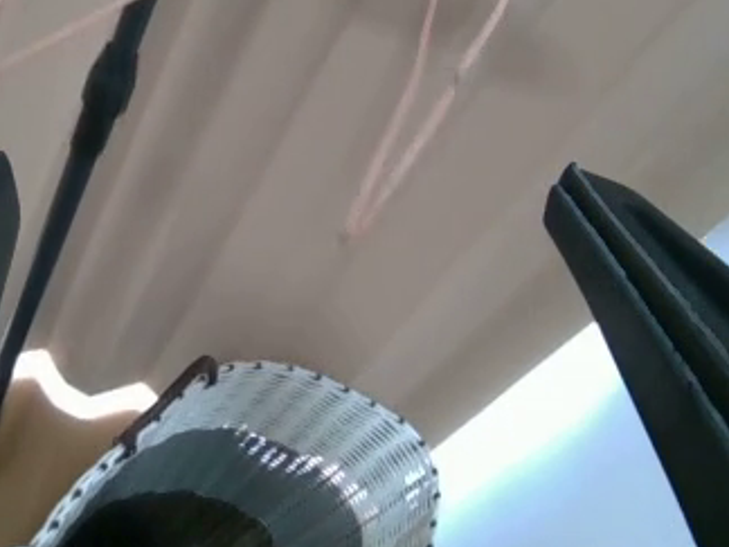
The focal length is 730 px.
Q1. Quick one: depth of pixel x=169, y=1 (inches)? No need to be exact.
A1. 29

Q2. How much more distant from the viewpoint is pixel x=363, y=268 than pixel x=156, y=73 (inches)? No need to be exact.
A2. 12

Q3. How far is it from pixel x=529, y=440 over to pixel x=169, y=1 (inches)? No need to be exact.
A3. 30

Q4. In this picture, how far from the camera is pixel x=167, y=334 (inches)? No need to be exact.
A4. 47

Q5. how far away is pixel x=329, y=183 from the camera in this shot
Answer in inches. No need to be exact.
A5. 38

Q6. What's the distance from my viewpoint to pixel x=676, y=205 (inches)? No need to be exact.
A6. 39

